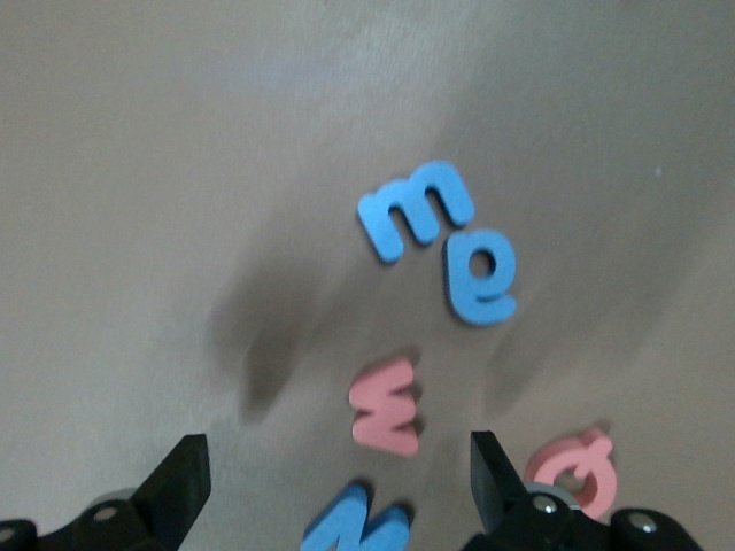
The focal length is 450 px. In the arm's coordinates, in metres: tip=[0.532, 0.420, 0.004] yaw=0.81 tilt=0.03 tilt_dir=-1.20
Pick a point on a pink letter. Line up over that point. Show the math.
Pink letter: at (387, 404)
Going straight down, the gripper lands at: (342, 424)
Error right in the image ≈ 0.018 m
Error up in the image ≈ 0.012 m
Image right, in the arm's axes = (cos(yaw), sin(yaw)) = (cos(0.81), sin(0.81)) = (0.689, 0.724)
Image up, in the arm's axes = (-sin(yaw), cos(yaw)) = (-0.724, 0.689)
Move = error right × image right + error up × image up = 0.018 × (0.689, 0.724) + 0.012 × (-0.724, 0.689) = (0.004, 0.021) m
Target = tip + move = (0.532, 0.420) + (0.004, 0.021) = (0.536, 0.441) m
Distance to move = √(0.004² + 0.021²) = 0.021 m
Lined up before the move (within 0.02 m)? 0.021 ≥ 0.02, so no
